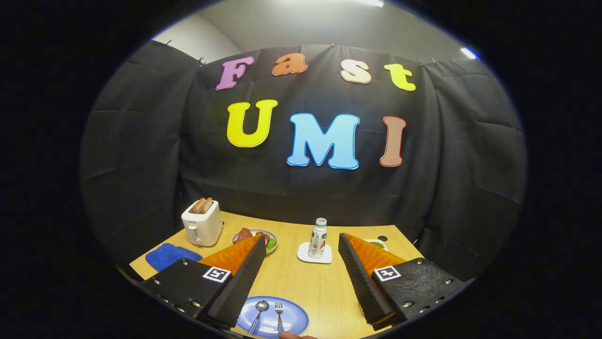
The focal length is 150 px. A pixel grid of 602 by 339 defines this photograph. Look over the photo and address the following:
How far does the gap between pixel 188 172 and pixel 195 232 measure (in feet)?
2.05

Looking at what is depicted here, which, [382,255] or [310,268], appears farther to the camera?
[310,268]

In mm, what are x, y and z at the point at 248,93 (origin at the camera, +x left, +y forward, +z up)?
(331, 732, 547)

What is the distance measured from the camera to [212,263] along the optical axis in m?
0.08

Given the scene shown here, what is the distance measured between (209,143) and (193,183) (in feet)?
1.12

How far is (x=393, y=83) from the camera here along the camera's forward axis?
0.64 metres

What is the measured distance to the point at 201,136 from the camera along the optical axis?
0.80 metres

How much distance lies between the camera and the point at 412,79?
0.61 metres

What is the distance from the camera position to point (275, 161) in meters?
0.77

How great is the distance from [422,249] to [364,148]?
834 millimetres

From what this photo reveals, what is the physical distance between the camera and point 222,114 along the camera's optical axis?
30.07 inches

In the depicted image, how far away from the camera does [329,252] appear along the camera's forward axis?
1.819 ft

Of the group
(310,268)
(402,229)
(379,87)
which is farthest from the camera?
(402,229)

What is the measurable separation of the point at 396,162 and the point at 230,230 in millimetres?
928

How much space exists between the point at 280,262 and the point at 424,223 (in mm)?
904

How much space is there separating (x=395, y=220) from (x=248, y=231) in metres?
0.81

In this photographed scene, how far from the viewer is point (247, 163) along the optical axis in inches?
31.01

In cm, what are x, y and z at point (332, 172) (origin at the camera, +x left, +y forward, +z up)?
(-13.4, 75.2, 2.0)

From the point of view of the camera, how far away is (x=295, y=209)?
80.1 centimetres

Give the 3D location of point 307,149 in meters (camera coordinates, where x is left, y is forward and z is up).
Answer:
(-0.014, 0.748, 0.145)

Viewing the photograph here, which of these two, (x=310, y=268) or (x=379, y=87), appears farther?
(x=379, y=87)

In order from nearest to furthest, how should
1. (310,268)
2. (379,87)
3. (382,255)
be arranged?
(382,255) < (310,268) < (379,87)
